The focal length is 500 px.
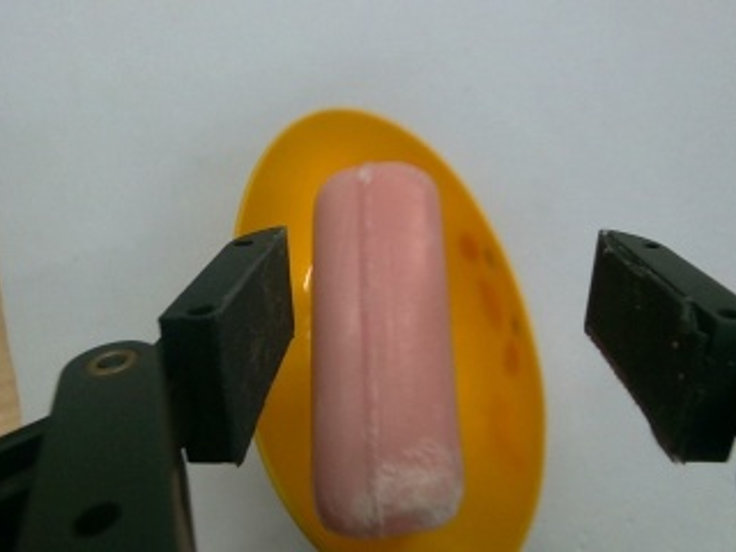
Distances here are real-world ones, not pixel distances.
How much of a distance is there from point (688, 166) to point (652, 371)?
0.175 meters

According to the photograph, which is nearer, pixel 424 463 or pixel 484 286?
pixel 424 463

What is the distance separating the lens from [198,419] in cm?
7.9

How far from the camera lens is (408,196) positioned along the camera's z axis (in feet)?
0.360

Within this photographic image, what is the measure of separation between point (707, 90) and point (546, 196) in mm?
109

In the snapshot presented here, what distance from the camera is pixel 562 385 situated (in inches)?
6.87

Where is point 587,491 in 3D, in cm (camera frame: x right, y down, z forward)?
(7.4, 7.3, 16.2)

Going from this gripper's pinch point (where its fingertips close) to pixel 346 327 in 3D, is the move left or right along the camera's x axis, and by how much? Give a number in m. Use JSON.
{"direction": "left", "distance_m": 0.018}

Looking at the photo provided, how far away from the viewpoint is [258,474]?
0.529ft

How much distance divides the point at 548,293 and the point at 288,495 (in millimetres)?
122

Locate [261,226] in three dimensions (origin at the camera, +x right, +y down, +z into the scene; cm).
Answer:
(-2.9, -1.4, 14.0)

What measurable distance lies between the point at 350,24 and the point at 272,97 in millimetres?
54

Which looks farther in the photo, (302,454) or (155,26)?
(155,26)

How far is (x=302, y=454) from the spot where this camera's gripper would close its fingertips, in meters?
0.054

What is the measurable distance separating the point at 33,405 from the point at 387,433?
0.442 ft

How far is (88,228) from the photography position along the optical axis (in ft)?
0.619

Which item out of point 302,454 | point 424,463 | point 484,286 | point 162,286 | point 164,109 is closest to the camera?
point 424,463

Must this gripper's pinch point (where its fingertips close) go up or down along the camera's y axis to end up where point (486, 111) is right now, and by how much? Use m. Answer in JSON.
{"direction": "up", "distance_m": 0.068}

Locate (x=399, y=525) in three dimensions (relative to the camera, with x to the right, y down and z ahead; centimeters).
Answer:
(0.6, 4.5, 8.9)

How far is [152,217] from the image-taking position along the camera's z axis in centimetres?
19.1

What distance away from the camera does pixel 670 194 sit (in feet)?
0.675

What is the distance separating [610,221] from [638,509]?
4.30 inches

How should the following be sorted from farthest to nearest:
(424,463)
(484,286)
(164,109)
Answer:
(164,109)
(484,286)
(424,463)

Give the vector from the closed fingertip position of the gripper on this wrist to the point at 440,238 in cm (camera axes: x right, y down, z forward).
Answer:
(0.3, -0.4, 0.5)

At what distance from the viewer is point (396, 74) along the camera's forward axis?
0.721ft

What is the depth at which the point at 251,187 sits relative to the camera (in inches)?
5.34

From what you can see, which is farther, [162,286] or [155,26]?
[155,26]
